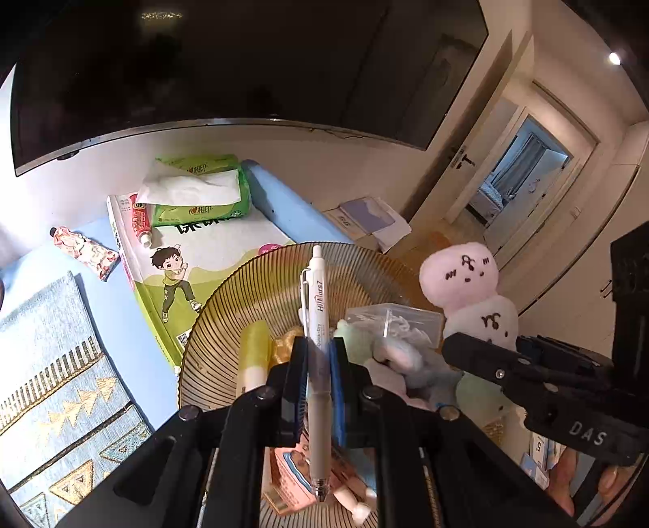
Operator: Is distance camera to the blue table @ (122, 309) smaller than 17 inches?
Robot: Yes.
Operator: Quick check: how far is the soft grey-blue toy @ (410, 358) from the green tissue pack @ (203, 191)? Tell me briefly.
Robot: Around 10.6 inches, point to point.
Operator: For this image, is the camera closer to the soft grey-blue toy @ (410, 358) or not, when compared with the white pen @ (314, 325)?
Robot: No.
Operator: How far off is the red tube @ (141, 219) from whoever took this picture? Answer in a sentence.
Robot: It's 10.0 inches away.
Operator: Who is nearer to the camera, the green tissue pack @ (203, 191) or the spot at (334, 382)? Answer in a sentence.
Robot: The closer one is the spot at (334, 382).
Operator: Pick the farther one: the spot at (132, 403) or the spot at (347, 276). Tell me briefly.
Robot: The spot at (347, 276), I'd say.
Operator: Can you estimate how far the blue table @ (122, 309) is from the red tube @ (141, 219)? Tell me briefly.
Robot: approx 4.7 inches
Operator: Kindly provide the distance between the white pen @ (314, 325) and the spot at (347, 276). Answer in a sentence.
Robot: My estimate is 6.1 inches.
